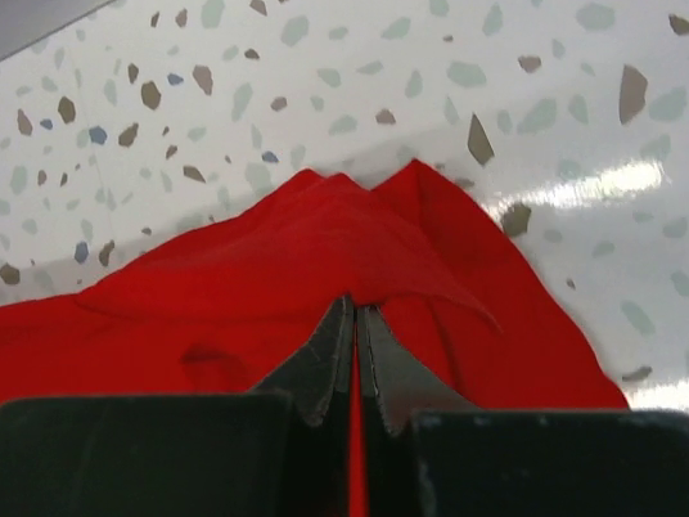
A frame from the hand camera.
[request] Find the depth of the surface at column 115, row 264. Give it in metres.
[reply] 0.344m.
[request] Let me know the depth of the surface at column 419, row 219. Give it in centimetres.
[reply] 25.9cm.
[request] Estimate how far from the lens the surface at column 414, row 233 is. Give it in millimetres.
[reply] 251mm.
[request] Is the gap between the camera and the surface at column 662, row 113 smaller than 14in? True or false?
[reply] True.
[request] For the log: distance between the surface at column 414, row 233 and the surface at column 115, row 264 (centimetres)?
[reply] 21.1cm.
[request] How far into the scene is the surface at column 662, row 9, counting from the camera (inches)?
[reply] 9.1in.
